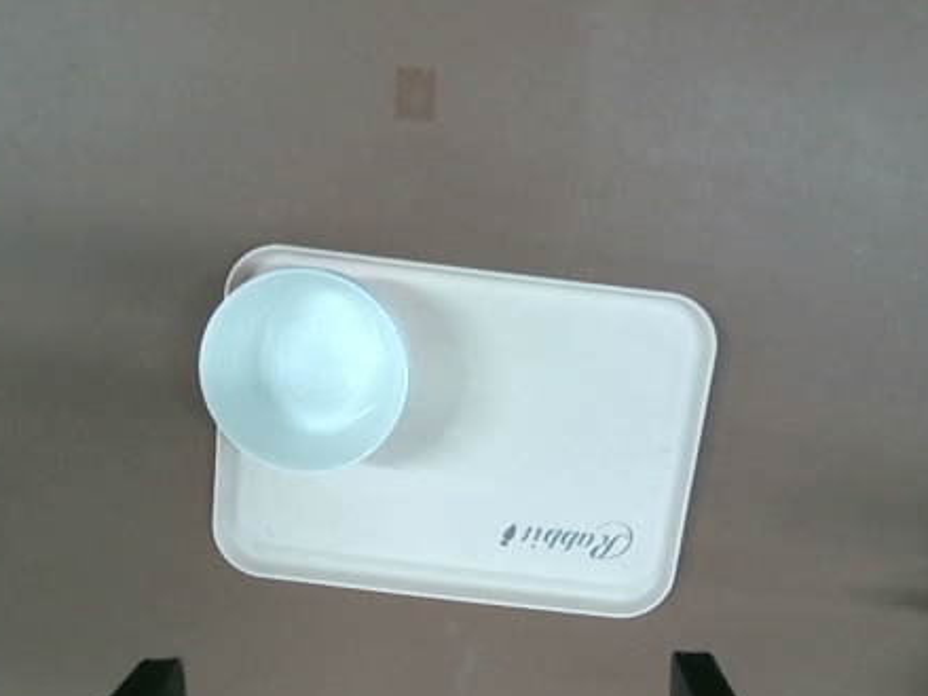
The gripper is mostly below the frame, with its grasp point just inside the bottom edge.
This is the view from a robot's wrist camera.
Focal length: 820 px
| gripper advance to level with the bowl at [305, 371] | 34.6 centimetres |
| hand-cam up/down offset from the gripper's centerline to the bowl | up 2.5 centimetres |
| gripper advance to level with the tray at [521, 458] | 36.7 centimetres |
| hand lateral shift for the tray | right 3.3 centimetres |
| the bowl horizontal side vs hand | left |
